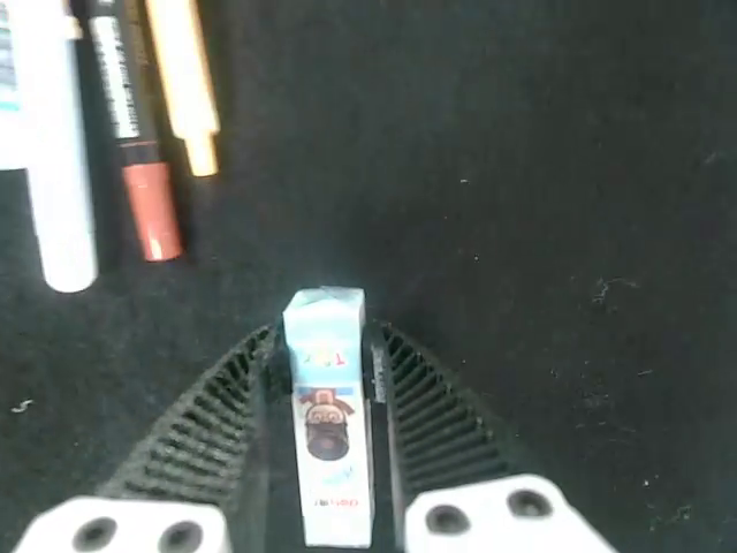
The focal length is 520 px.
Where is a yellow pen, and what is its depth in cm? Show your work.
Location: (183, 82)
Edge pixels: (163, 91), (211, 81)
Size in the image = √((211 − 163)² + (91 − 81)²) = 49 px
True size ≈ 1.2 cm
Distance = focal length × true size / size in the image = 520 × 1.2 / 49 = 12.7 cm
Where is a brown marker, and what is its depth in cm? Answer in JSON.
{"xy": [130, 128], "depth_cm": 12.9}
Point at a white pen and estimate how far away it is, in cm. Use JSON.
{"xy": [57, 172], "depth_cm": 12.5}
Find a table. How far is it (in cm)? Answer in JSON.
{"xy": [553, 172], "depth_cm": 15.5}
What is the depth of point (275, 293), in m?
0.152
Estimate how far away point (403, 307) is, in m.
0.157
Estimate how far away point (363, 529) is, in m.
0.136
